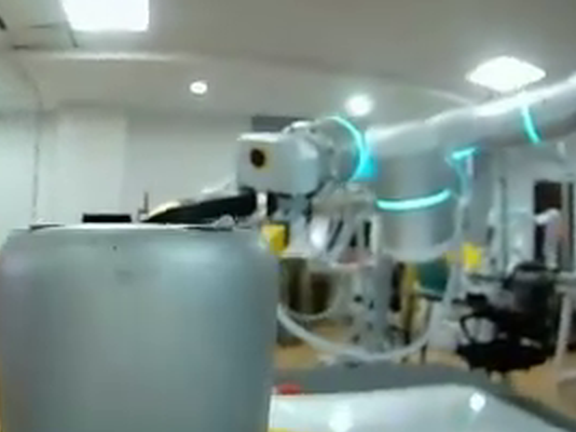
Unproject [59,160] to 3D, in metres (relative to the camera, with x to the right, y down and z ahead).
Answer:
(-2.359, -0.605, 4.331)

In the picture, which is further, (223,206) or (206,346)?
(223,206)

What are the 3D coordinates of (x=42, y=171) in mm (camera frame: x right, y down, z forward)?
(-2527, -490, 4250)

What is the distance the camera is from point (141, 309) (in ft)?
0.20

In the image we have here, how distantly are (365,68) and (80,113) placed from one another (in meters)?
3.00

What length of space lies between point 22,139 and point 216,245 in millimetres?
5054

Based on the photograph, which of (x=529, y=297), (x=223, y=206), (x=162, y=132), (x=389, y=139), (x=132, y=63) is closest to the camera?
(x=223, y=206)

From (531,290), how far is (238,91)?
3.33 metres

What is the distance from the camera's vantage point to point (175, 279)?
65mm

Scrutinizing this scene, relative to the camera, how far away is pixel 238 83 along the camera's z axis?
14.412 feet

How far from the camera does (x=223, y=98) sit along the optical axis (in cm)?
475.1

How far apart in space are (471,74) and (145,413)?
4.80 meters

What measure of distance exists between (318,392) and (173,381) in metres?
0.64

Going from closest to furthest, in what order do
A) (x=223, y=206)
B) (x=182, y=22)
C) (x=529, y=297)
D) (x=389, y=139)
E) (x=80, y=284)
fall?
(x=80, y=284)
(x=223, y=206)
(x=389, y=139)
(x=529, y=297)
(x=182, y=22)

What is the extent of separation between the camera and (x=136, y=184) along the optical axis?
4.58 metres

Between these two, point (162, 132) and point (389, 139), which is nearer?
point (389, 139)

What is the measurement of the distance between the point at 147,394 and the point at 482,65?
4.62 m

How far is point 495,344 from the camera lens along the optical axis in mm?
2398

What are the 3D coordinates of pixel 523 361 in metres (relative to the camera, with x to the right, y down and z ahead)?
(1.415, 0.772, 2.298)

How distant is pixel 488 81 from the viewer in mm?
4348

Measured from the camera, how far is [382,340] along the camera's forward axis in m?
2.38

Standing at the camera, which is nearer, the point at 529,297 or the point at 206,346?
the point at 206,346

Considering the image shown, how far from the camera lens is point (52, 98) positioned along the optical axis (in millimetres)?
4265
